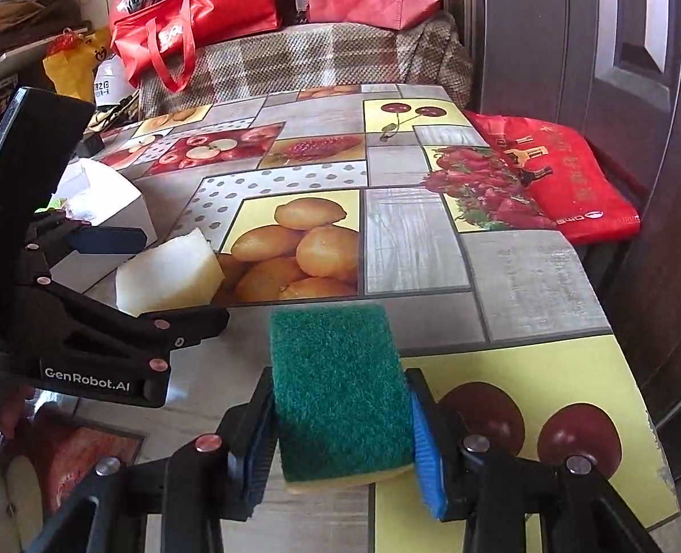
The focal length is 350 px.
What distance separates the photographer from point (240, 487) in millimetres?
65

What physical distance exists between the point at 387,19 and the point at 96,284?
0.593 m

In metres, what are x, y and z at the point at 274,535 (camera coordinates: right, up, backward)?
(-0.024, -0.092, -0.099)

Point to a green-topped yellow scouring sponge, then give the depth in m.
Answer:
(340, 395), 0.100 m

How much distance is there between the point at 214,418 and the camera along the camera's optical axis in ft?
0.452

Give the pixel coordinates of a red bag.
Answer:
(546, 179)

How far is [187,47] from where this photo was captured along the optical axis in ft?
1.780

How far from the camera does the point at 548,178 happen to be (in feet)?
1.537

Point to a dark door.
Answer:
[632, 14]

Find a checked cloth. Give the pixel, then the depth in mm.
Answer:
[312, 59], 597 mm

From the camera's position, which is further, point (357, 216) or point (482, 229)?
point (357, 216)

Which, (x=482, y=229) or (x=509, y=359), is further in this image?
(x=482, y=229)

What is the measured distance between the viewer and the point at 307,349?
109mm

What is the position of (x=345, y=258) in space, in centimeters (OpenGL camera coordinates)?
(0.3, 1.1, -20.8)

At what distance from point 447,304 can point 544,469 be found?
112 mm

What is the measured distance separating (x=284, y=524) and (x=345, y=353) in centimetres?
6.8

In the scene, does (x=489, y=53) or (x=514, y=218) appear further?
(x=489, y=53)

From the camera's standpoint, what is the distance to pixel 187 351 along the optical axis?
16.8 centimetres

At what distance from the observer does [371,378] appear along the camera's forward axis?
103 mm

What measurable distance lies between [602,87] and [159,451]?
0.707 m

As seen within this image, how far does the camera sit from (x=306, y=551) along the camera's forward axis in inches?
3.69
